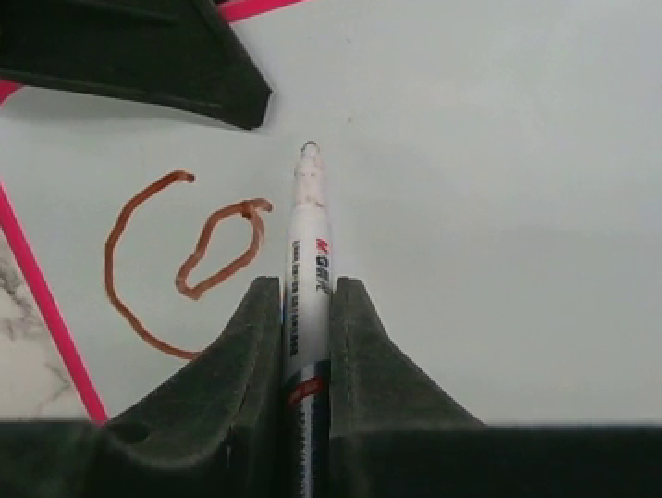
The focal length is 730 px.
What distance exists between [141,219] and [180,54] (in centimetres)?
5.4

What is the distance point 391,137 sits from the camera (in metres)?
0.21

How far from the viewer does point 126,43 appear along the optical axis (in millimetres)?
191

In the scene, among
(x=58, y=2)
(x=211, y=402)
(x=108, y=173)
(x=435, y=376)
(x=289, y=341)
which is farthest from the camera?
(x=435, y=376)

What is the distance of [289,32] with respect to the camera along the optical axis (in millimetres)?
201

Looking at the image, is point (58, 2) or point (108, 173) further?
point (108, 173)

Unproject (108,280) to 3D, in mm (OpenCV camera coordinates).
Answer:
(-70, 10, 230)

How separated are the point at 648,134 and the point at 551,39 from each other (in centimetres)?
4.1

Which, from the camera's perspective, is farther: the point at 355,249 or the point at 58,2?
the point at 355,249

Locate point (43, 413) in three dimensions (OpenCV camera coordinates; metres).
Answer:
(-0.148, 0.084, 0.380)

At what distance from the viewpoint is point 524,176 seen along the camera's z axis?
0.706 feet

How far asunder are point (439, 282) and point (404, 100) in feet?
0.19

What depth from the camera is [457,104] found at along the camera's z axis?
208 millimetres

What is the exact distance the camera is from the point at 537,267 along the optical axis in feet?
0.74

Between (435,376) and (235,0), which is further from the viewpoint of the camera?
(435,376)

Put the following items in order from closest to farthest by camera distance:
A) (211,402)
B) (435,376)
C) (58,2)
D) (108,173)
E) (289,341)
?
(211,402)
(289,341)
(58,2)
(108,173)
(435,376)

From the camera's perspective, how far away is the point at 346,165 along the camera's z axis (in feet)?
0.71

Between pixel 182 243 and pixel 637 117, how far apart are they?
0.14 m

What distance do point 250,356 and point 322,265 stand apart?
0.05m

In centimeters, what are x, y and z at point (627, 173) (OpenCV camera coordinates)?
(8.9, -2.3, 21.4)

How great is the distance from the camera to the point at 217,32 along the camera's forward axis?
19.3 centimetres

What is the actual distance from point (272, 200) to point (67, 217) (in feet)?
0.21

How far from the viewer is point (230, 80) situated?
19.9 cm
